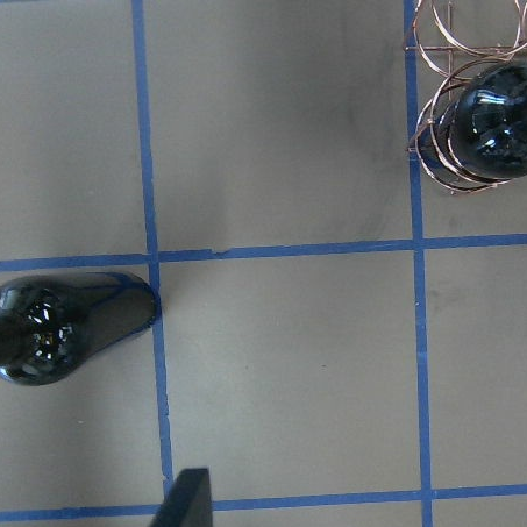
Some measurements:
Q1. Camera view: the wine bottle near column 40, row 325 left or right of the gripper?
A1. left

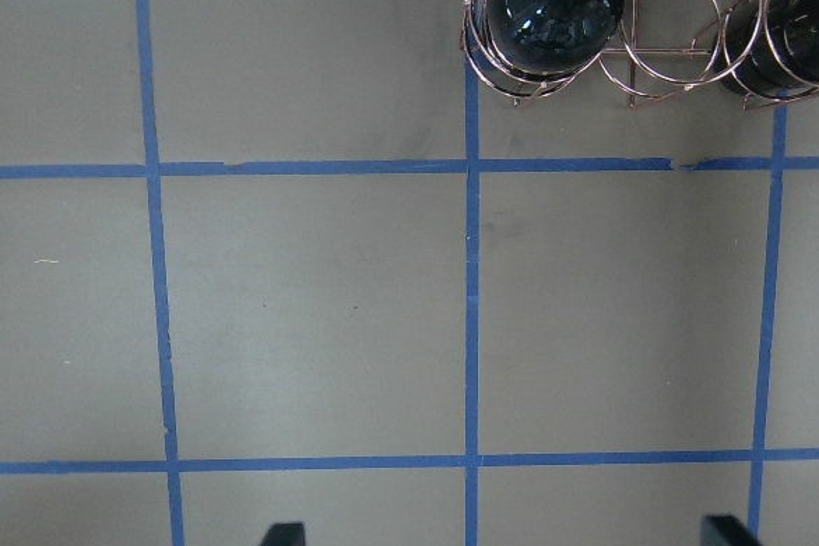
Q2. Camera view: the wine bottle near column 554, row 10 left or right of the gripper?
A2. right

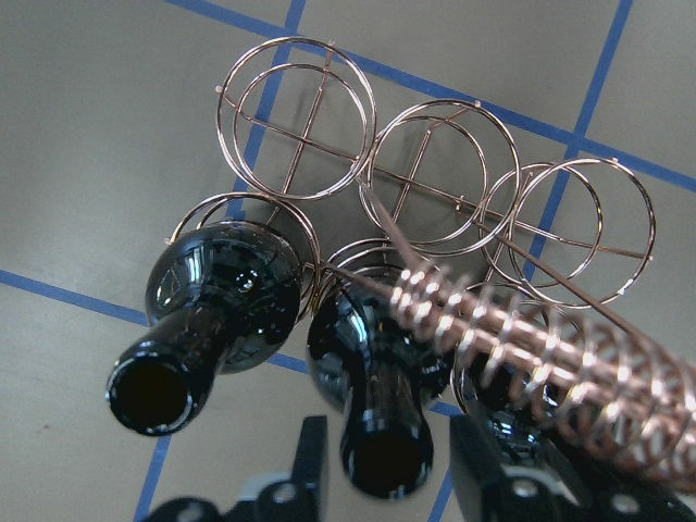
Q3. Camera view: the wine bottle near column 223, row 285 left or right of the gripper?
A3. left

